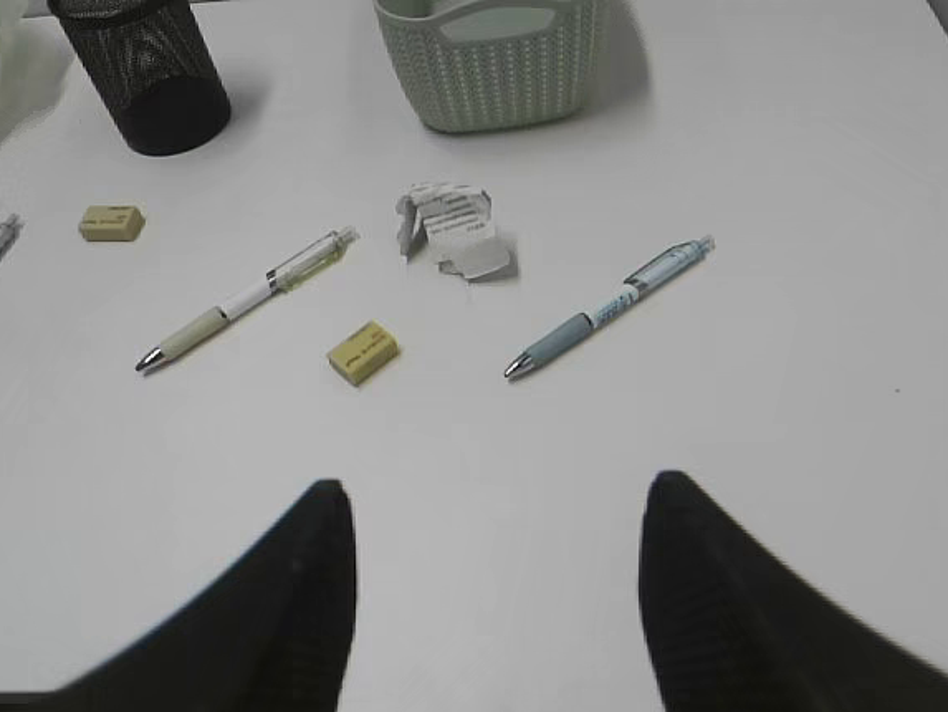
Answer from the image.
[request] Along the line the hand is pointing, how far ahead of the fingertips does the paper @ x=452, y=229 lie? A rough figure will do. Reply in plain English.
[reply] Ignoring sideways offset, the paper @ x=452, y=229 is ahead of the fingertips along the gripper's pointing direction by 343 mm.
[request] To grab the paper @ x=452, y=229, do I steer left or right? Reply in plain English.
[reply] The paper @ x=452, y=229 is positioned to the gripper's left.
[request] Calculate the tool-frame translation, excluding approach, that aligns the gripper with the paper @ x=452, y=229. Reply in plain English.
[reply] To center the paper @ x=452, y=229 on the tool axis, the gripper moves 20 mm left and 44 mm down.
